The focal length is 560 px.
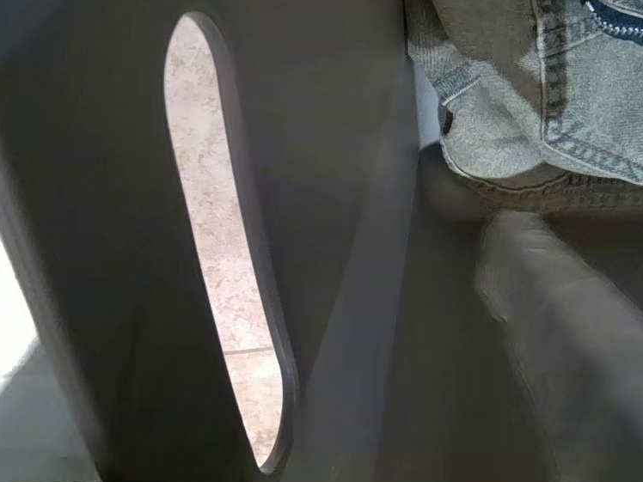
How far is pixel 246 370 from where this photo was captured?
1.612ft

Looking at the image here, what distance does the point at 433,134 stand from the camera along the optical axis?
320 mm

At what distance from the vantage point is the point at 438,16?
0.892ft

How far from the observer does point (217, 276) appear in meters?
0.45
